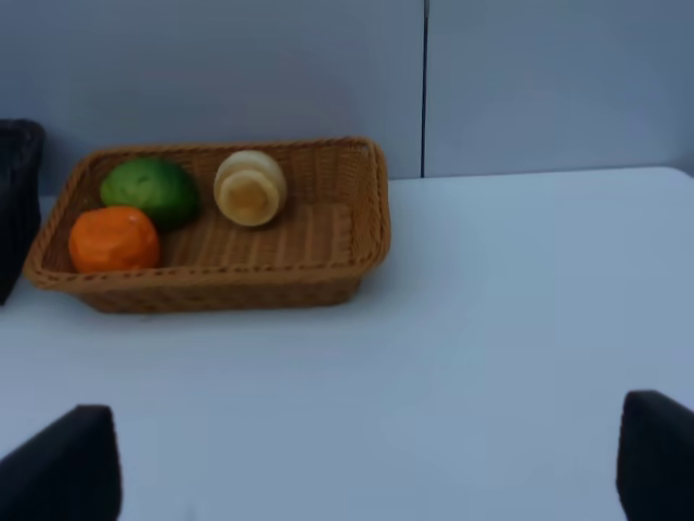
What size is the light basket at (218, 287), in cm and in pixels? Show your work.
Physical size ≈ 30.2 cm
Opposite edges: (40, 234), (388, 219)
Size in pixels = √((388 - 40)² + (234 - 219)²) = 348 px
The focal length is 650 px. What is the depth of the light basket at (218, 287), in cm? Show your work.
Distance = focal length · physical size / size in pixels = 650 · 30.2 / 348 = 56.4 cm
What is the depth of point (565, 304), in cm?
55.7
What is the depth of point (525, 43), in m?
0.616
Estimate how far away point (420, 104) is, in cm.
65.7
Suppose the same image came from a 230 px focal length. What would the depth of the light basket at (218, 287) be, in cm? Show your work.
Distance = focal length · physical size / size in pixels = 230 · 30.2 / 348 = 20.0 cm
